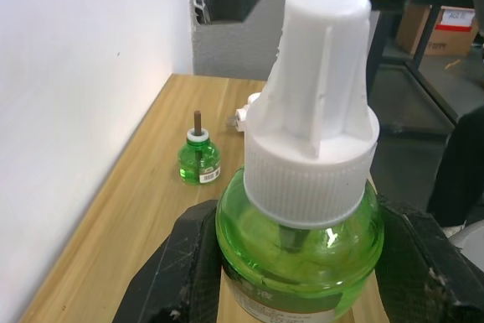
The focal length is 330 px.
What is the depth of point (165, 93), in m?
0.51
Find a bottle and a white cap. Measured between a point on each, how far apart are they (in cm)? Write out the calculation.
Bottle: pixel (300, 226), depth ≈ 6.7 cm
White cap: pixel (313, 128), depth ≈ 5.8 cm
Difference in the image plane ≈ 1.8 cm
Depth difference = 6.7 - 5.8 = 0.9 cm
Distance = sqrt(difference in the image plane^2 + depth difference^2) = sqrt(1.8^2 + 0.9^2) = 2.0 cm
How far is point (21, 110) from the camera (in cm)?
22.9
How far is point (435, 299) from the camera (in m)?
0.06
